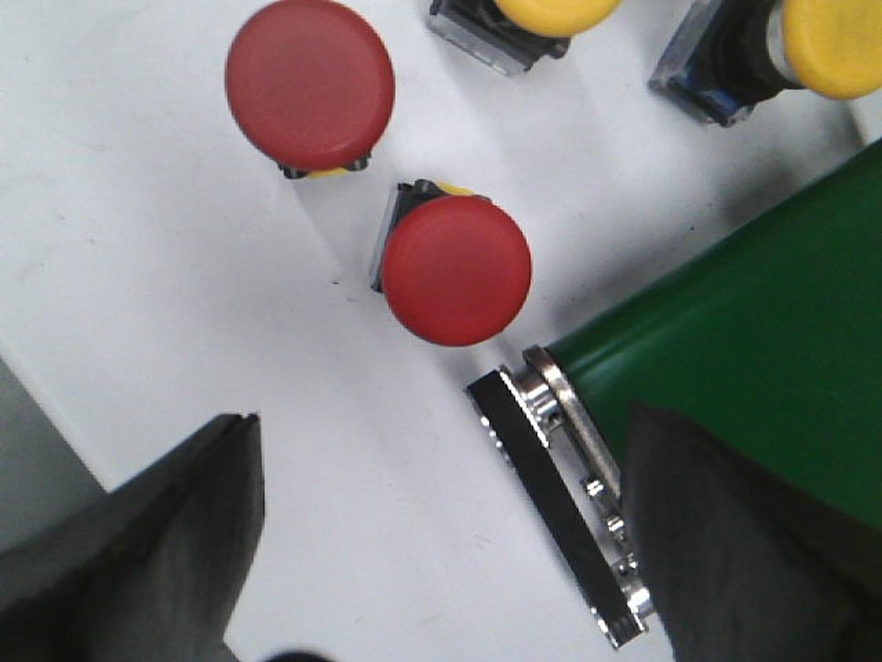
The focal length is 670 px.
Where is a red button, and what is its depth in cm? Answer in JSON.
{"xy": [310, 79], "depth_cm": 15.4}
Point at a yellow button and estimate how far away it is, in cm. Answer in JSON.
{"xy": [831, 35], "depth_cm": 17.3}
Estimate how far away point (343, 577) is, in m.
0.259
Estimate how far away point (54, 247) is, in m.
0.221
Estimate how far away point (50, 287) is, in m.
0.223
